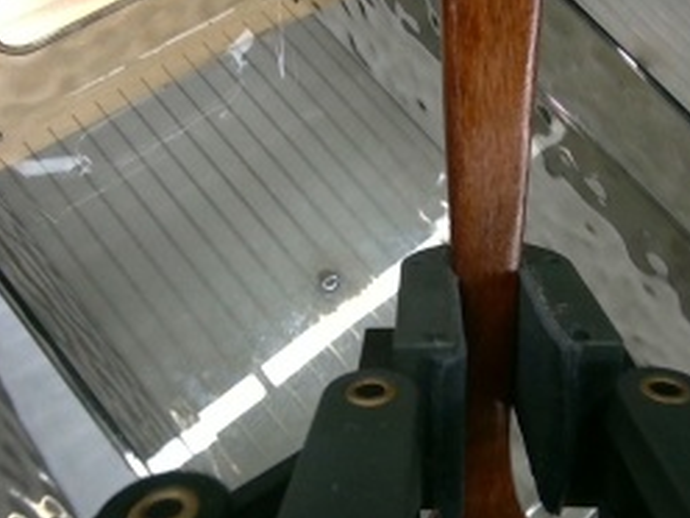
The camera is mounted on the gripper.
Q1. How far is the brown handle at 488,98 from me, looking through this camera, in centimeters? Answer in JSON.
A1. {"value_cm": 7.9}

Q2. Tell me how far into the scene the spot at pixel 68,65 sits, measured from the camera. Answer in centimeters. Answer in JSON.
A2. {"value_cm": 24.1}

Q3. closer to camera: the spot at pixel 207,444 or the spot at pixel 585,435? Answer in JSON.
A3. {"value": "spot at pixel 585,435"}

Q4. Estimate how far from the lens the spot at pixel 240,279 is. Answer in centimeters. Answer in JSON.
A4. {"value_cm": 23.5}

